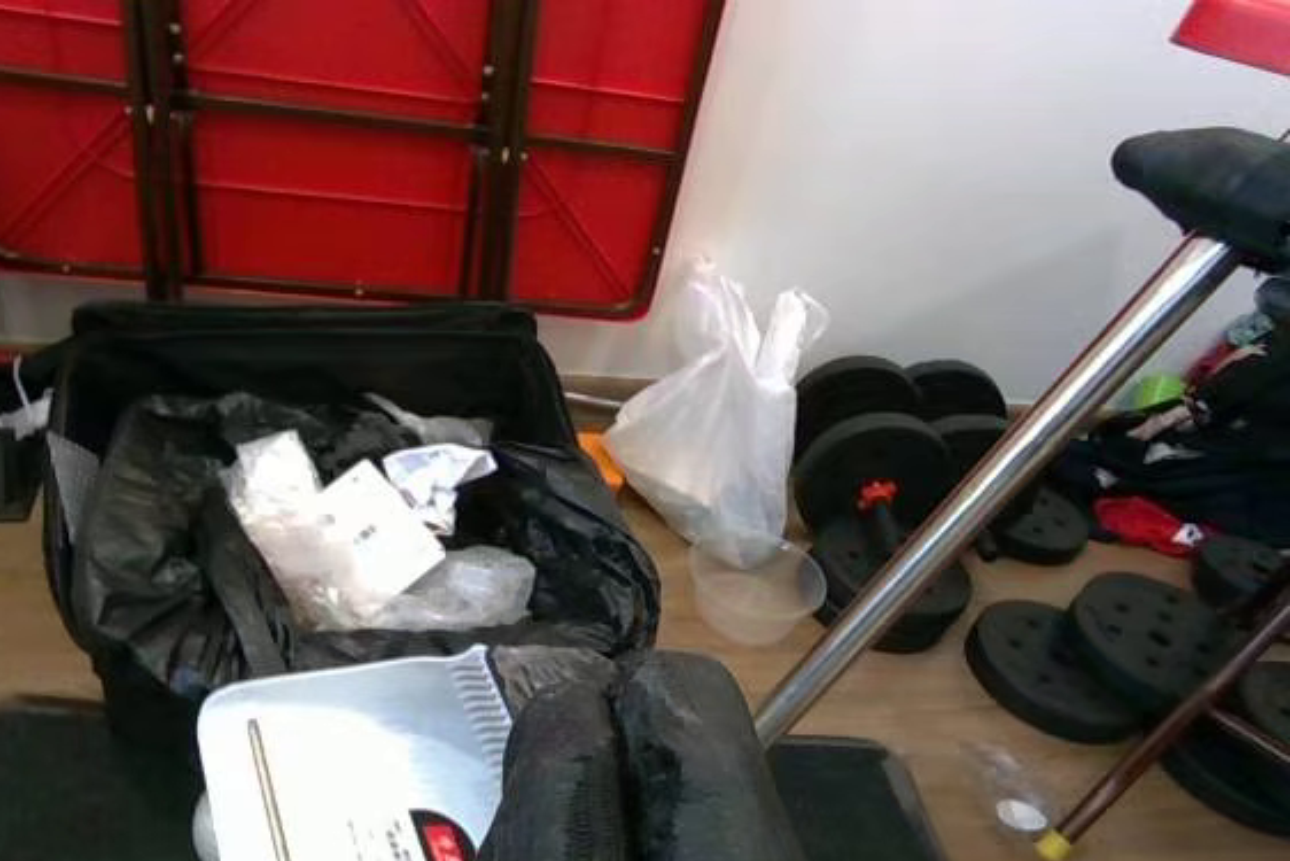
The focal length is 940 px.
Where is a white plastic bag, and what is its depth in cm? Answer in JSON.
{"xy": [701, 441], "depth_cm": 124.1}
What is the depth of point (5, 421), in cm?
114.4
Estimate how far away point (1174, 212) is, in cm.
36.0
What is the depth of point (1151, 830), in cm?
101.5
